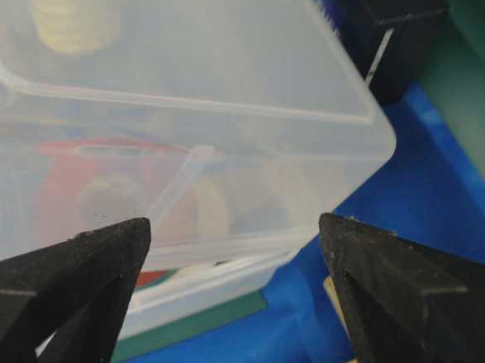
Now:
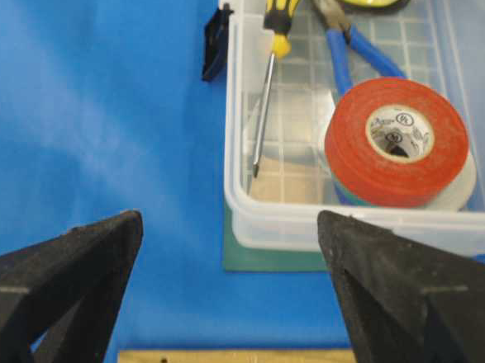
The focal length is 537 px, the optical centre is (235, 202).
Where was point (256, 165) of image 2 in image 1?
hidden
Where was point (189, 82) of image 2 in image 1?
out of view
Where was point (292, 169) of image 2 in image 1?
hidden
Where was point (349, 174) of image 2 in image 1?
hidden
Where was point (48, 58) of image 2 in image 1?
out of view
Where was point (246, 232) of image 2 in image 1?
out of view
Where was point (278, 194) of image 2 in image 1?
hidden
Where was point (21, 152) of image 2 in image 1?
out of view
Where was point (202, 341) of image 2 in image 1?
out of view
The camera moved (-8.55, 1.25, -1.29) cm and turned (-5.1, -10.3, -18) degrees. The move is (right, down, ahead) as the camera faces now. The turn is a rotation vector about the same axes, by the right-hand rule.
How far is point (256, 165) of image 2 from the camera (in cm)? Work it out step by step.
In image 1: hidden, so can't triangulate
Estimated depth ~ 35.7 cm
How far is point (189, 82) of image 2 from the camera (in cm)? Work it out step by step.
In image 1: out of view, so can't triangulate
Estimated depth ~ 39.3 cm
